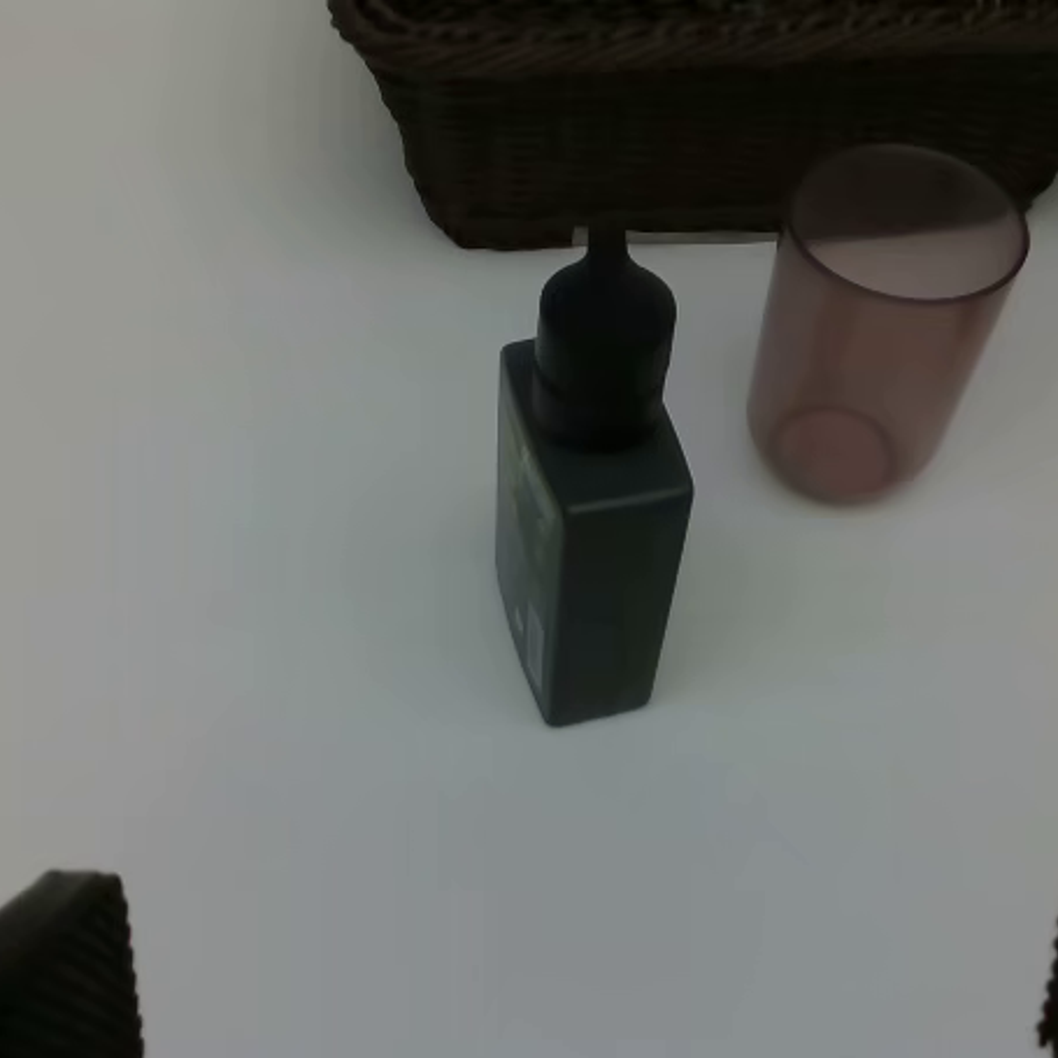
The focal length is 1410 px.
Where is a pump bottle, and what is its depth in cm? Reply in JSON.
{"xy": [594, 545], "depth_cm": 34.2}
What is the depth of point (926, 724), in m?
0.419
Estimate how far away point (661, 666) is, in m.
0.427
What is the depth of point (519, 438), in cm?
36.1
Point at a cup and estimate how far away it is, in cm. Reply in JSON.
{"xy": [884, 322], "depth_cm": 38.9}
